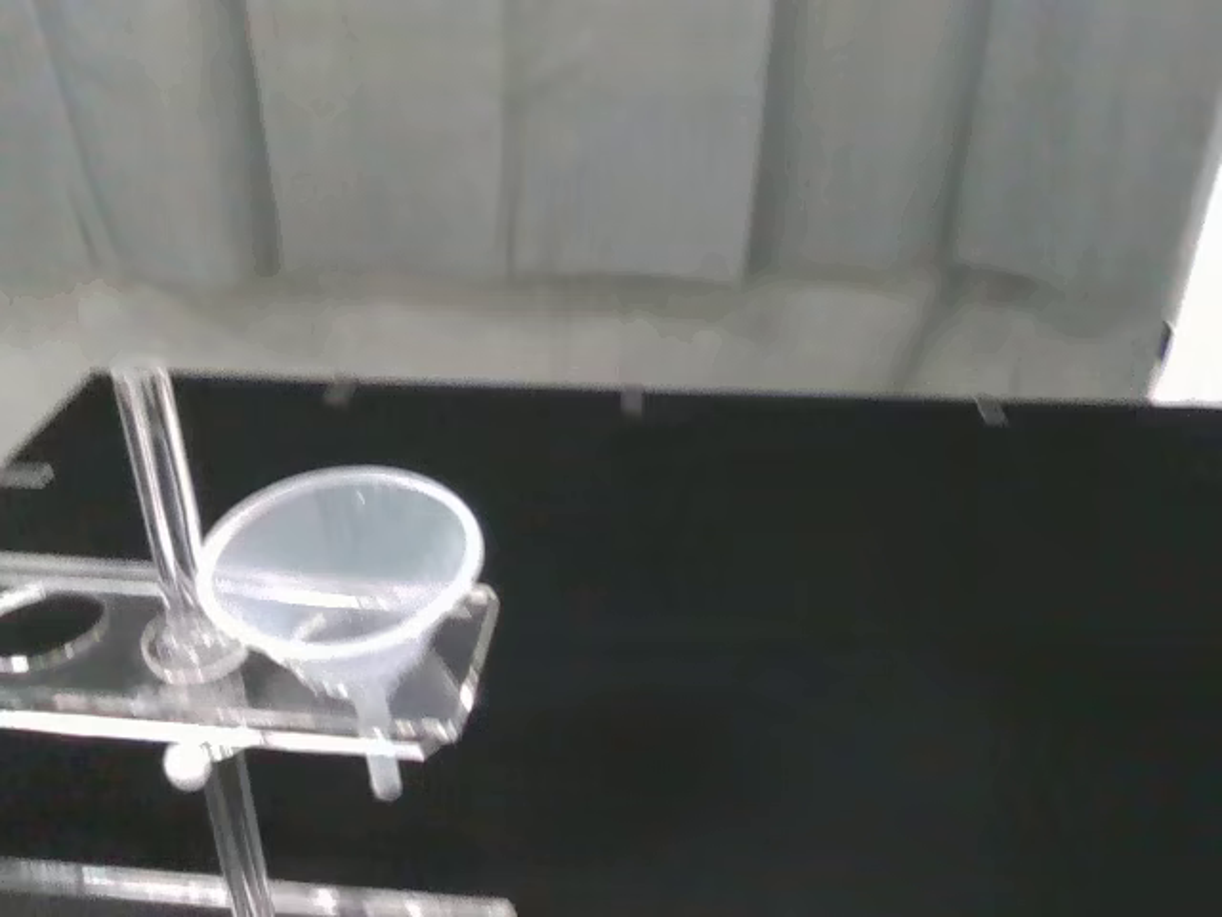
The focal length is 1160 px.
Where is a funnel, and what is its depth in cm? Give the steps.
Position in the image: (337, 568)
Opposite edges: (277, 662), (410, 473)
Span in the image = √((410 − 277)² + (662 − 473)²) = 231 px
Actual span ≈ 7.8 cm
Depth = focal length × actual span ÷ span in the image = 1160 × 7.8 ÷ 231 = 39.2 cm
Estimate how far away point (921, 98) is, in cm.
112.9
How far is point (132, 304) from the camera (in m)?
1.205
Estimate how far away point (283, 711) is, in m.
0.386
